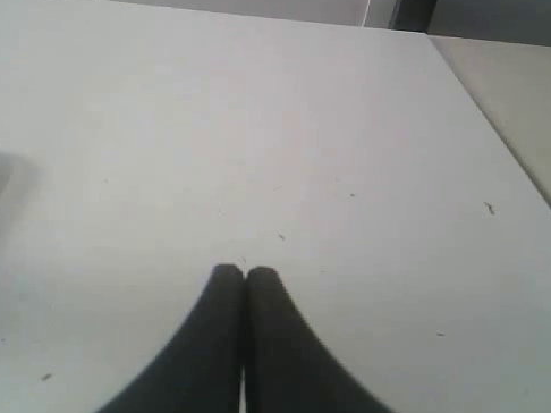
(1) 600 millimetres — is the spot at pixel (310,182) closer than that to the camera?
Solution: Yep.
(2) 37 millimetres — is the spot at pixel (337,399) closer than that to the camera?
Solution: Nope.
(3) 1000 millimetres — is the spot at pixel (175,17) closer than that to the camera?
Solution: Yep.
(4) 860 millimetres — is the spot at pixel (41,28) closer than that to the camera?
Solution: Yep.
